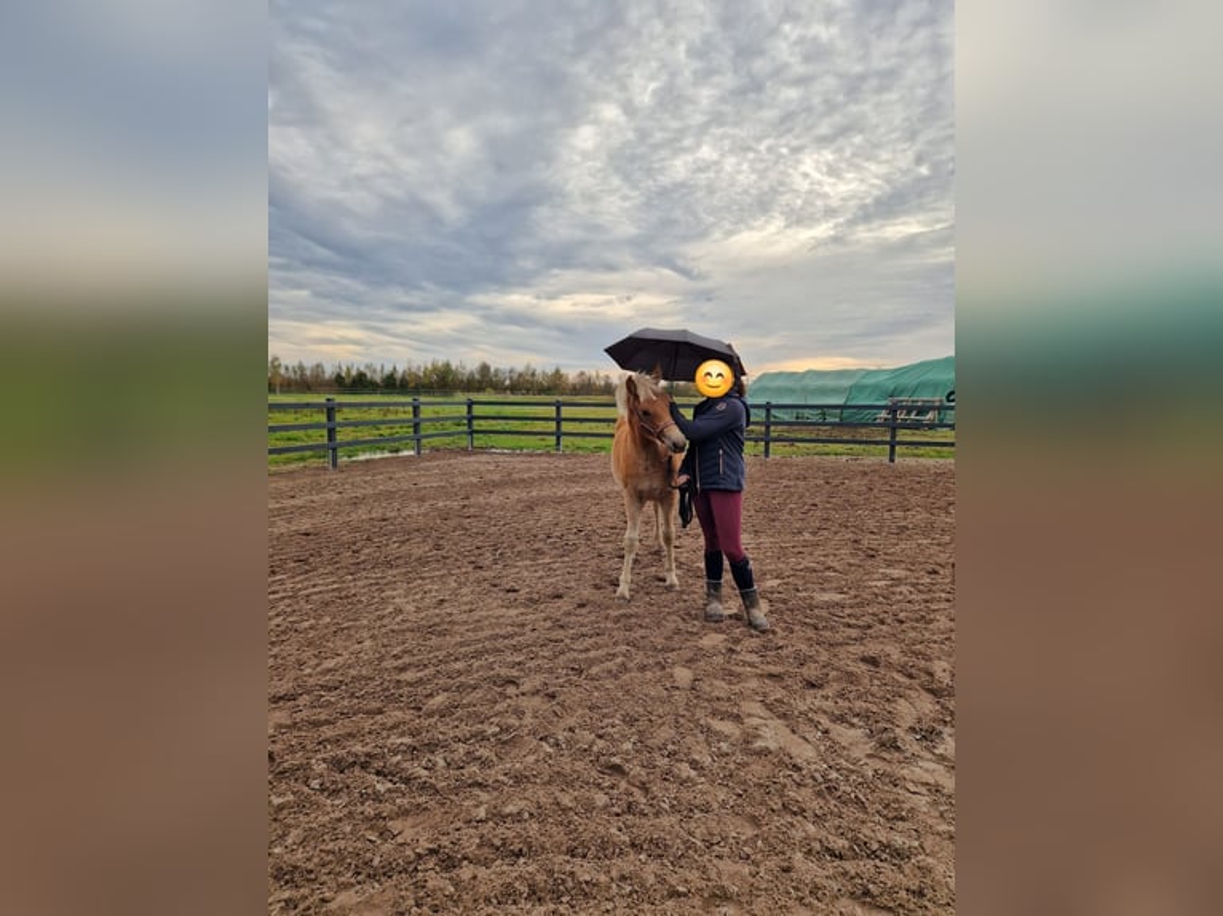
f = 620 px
real-world larger the foal @ [645, 468]/the black umbrella @ [671, 353]: The foal.
range the black umbrella @ [671, 353] to the rubber boot @ [749, 594]: 162 cm.
the person @ [719, 489] longest dimension: 160 cm.
gripper opening for the rubber boot @ [749, 594]: 11 cm.
